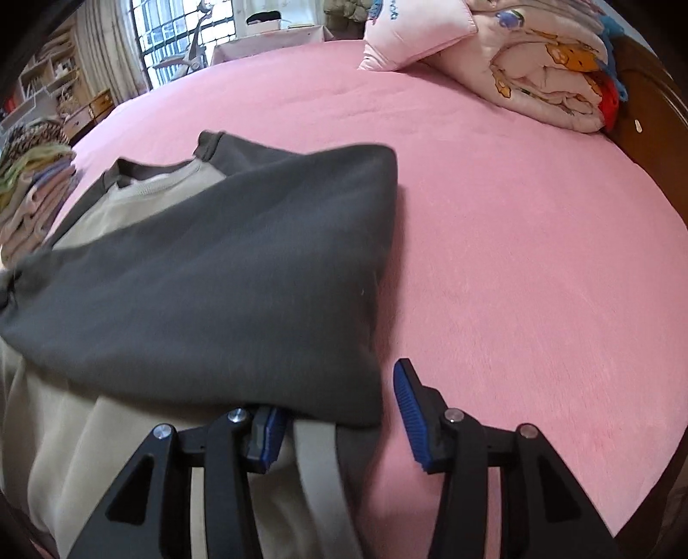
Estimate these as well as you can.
farther one between the spot at pixel x=138, y=324 and the spot at pixel x=499, y=297 = The spot at pixel x=499, y=297
true distance the spot at pixel x=213, y=274 to the spot at pixel x=174, y=294 = 3 centimeters
the spot at pixel x=368, y=294 depth (from camera) = 13 centimeters
the spot at pixel x=499, y=297 ↔ the spot at pixel x=138, y=324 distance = 22 centimeters
distance camera to the spot at pixel x=203, y=285 = 12 centimeters
camera range to the spot at pixel x=213, y=274 = 12 centimeters
lens-to-spot at pixel x=174, y=294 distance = 12 centimeters
